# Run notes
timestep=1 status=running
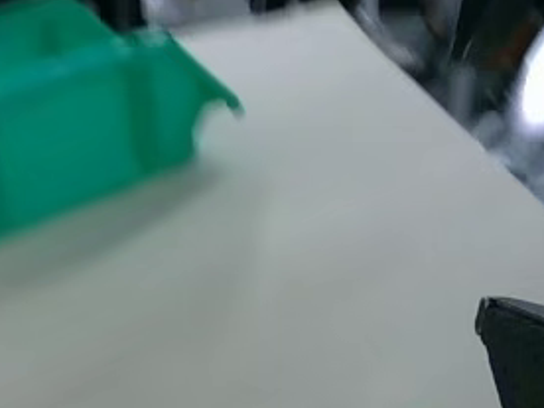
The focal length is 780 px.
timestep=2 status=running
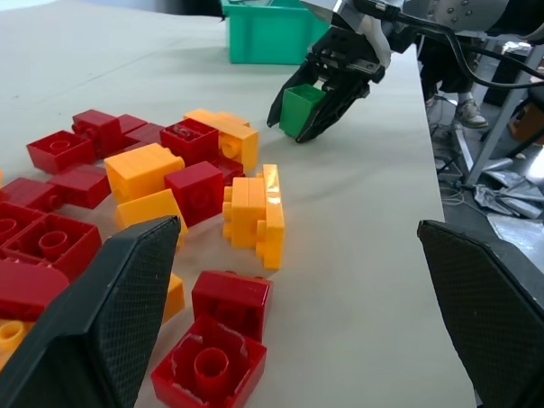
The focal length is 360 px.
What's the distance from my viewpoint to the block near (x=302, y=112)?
In this image, the depth of the block near (x=302, y=112) is roughly 31.5 centimeters.
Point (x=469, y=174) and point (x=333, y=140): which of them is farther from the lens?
Of point (x=469, y=174) and point (x=333, y=140), the one farther from the camera is point (x=469, y=174).
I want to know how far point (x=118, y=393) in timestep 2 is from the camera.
The distance between the lens and point (x=118, y=393) in timestep 2 is 6.4 centimeters.
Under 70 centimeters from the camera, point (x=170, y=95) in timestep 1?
yes
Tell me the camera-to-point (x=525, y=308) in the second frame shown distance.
Looking through the camera, point (x=525, y=308) in the second frame shown is about 6.1 centimeters away.
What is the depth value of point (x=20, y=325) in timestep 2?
Measured from the camera, point (x=20, y=325) in timestep 2 is 13.3 centimeters away.
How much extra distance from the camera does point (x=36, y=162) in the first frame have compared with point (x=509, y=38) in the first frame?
The distance from the camera to point (x=36, y=162) in the first frame exceeds that to point (x=509, y=38) in the first frame by 13.3 centimeters.
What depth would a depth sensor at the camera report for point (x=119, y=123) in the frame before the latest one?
The z-distance from the camera to point (x=119, y=123) in the frame before the latest one is 38.1 centimeters.
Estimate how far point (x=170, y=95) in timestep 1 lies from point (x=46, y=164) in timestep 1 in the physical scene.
A straight line from point (x=46, y=164) in timestep 1 to point (x=170, y=95) in timestep 1 would be 7.1 centimeters long.
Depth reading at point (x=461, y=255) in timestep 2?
Point (x=461, y=255) in timestep 2 appears at a camera distance of 8.0 centimeters.
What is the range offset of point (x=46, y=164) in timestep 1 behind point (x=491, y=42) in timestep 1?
The front-to-back separation from point (x=491, y=42) in timestep 1 back to point (x=46, y=164) in timestep 1 is 13.6 centimeters.
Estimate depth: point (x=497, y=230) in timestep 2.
The camera is separated from point (x=497, y=230) in timestep 2 by 119.5 centimeters.
